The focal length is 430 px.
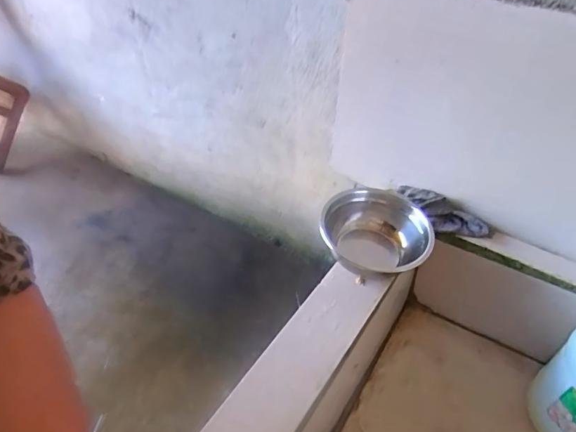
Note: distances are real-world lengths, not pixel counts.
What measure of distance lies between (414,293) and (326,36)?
571 millimetres

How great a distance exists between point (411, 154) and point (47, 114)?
4.819 feet

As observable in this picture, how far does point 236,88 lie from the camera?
1.04m

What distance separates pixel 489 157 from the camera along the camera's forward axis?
829mm

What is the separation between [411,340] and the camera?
90.1 centimetres

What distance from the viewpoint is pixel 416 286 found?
0.95m

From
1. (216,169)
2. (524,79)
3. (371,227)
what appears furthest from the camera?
(216,169)

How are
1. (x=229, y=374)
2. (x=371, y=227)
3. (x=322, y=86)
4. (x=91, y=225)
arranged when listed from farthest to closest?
(x=91, y=225) → (x=229, y=374) → (x=322, y=86) → (x=371, y=227)

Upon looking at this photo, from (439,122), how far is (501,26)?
0.707 feet

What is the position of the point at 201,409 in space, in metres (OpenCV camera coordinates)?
(-0.198, 0.445, 0.955)

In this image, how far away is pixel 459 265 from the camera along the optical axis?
2.817ft

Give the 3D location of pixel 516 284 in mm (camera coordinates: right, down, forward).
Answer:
(427, 129, 809)

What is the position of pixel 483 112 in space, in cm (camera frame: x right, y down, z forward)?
(35.3, -18.5, 79.4)

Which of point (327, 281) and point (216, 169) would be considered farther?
point (216, 169)

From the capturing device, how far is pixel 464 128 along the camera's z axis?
32.58 inches

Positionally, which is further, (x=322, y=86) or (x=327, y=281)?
(x=322, y=86)

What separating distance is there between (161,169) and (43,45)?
53.4 cm

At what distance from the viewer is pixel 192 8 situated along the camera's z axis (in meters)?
0.96

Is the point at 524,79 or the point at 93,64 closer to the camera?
the point at 524,79

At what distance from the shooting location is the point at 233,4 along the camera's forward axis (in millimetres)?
884

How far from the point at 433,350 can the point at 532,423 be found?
8.14 inches

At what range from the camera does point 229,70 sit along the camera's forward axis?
1.02 m

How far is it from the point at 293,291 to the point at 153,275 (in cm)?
41.8
